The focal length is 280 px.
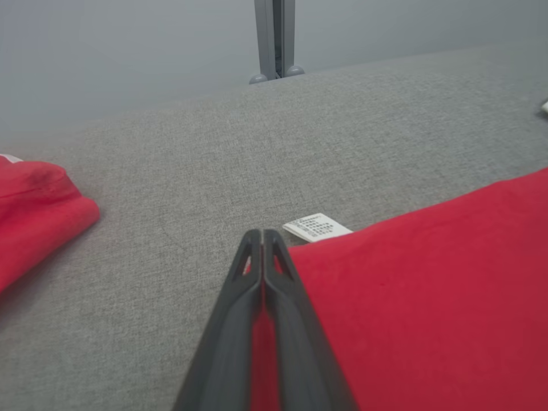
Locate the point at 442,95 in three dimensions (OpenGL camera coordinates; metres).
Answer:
(0.140, 0.091, -0.237)

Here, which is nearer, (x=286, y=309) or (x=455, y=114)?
(x=286, y=309)

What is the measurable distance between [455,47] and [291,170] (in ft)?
2.099

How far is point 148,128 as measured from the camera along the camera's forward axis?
24.1cm

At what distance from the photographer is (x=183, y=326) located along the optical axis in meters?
0.125

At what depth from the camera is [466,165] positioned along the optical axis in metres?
0.179

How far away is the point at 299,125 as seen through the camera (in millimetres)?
222

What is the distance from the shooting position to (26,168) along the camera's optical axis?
0.154 metres

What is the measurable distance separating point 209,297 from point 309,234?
60 mm

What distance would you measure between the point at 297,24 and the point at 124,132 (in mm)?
418

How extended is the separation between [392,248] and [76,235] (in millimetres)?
180

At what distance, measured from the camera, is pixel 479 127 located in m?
0.204

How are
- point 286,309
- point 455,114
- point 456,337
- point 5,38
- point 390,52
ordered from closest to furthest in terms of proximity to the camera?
1. point 286,309
2. point 456,337
3. point 455,114
4. point 5,38
5. point 390,52

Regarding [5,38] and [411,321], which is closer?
[411,321]

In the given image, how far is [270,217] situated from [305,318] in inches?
3.84

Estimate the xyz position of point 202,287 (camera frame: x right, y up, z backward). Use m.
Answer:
(-0.035, -0.041, -0.137)

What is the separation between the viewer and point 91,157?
21.8 centimetres

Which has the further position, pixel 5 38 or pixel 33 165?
pixel 5 38

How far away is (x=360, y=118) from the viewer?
22.1 cm

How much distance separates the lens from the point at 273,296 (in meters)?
0.075

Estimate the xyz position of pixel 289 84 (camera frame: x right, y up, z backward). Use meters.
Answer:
(0.015, 0.117, -0.276)

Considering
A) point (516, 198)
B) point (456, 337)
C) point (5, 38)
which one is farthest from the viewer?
point (5, 38)

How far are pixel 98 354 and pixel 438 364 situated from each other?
0.144 metres
